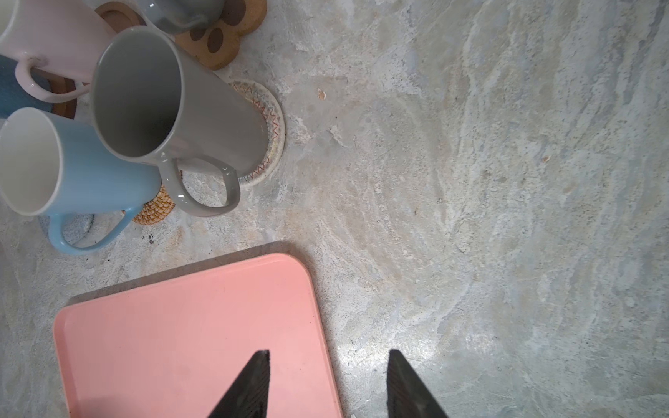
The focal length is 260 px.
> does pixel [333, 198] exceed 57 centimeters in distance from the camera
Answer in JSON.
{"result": false}
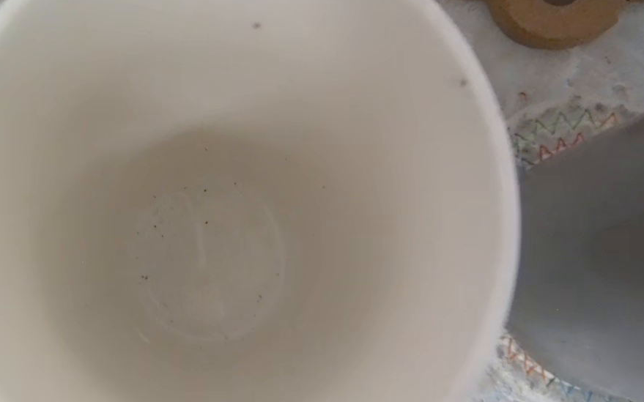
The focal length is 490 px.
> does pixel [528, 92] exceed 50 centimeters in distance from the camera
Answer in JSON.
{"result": false}
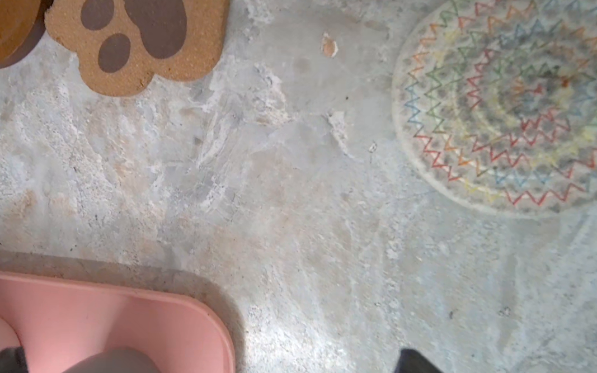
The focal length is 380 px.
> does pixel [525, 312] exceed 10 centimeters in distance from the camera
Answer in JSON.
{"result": true}
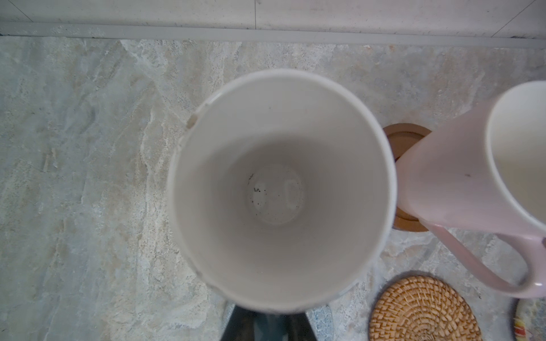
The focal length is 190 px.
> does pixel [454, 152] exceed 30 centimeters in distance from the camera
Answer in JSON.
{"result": false}
